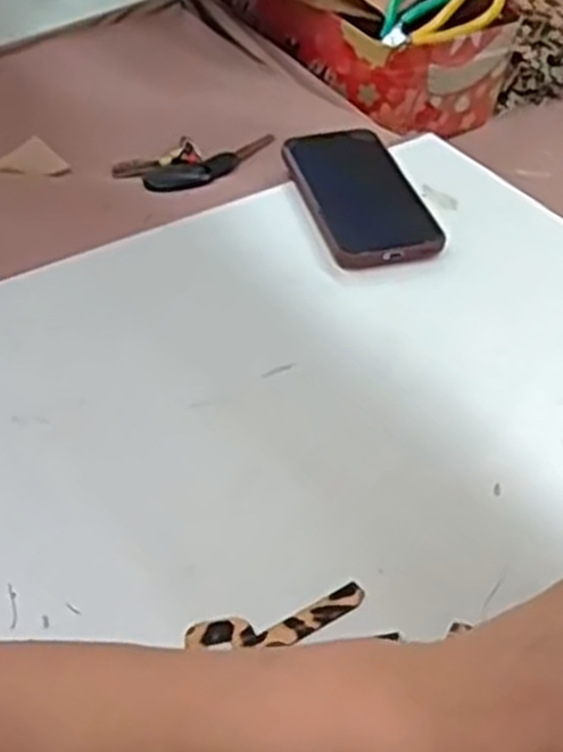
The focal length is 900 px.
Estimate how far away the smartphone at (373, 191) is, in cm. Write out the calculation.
Opposite edges: (329, 132), (400, 265)
Actual size parallel to the image plane ~ 10.9 cm
Size in the image = sqrt((400 - 329)**2 + (265 - 132)**2) = 151 px
Distance = focal length * actual size / size in the image = 900 * 10.9 / 151 = 65.0 cm
